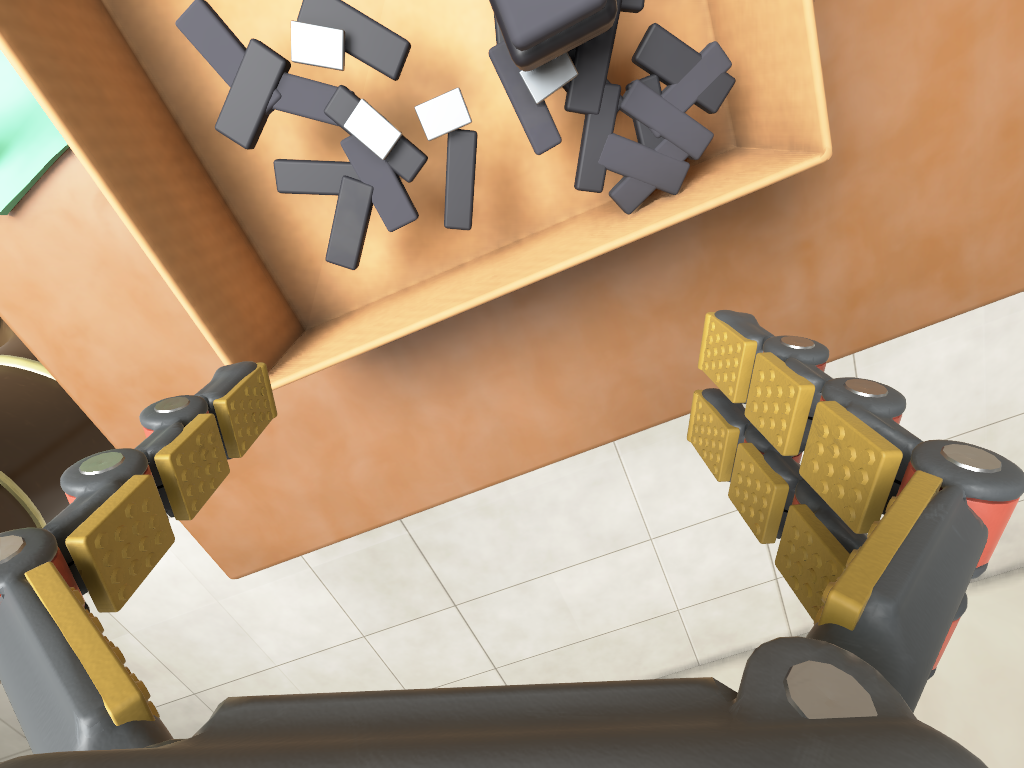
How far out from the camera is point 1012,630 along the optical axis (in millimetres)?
1470

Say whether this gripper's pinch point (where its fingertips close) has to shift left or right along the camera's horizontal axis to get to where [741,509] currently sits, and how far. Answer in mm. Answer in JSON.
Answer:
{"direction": "right", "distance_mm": 69}

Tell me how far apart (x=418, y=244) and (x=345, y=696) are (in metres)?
0.352

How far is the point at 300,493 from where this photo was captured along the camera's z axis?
1.542 feet

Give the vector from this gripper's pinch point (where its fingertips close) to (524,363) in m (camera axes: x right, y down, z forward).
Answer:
(0.018, -0.016, 0.258)

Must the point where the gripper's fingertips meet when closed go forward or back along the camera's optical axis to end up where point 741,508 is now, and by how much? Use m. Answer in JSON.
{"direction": "back", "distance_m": 0.028}

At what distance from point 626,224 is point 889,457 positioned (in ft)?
0.755

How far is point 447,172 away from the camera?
30.0 cm

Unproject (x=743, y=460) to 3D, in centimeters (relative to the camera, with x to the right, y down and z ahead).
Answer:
(6.1, 2.0, 14.0)

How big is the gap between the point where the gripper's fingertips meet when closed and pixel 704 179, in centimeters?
22.6

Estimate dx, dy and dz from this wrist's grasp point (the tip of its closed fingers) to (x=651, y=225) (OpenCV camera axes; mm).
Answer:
(81, -82, 109)

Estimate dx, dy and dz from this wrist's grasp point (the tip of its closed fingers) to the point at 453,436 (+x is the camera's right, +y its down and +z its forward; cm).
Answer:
(-4.1, 4.5, 28.4)

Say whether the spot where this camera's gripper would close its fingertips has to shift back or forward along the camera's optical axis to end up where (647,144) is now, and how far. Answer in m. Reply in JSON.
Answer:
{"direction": "forward", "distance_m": 0.130}

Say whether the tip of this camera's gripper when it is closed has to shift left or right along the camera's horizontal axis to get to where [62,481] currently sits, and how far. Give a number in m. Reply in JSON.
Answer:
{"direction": "left", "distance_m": 0.082}

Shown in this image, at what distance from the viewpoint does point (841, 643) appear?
0.062 meters

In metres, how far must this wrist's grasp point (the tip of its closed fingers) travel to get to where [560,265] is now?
0.135

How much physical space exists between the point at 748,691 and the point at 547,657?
182.6 centimetres

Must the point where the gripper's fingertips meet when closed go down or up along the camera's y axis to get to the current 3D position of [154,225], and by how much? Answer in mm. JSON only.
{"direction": "up", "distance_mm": 82}

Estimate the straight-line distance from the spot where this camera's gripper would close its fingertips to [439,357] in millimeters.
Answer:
258

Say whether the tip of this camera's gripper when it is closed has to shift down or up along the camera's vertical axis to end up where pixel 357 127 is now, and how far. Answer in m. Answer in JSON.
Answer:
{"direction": "up", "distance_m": 0.136}
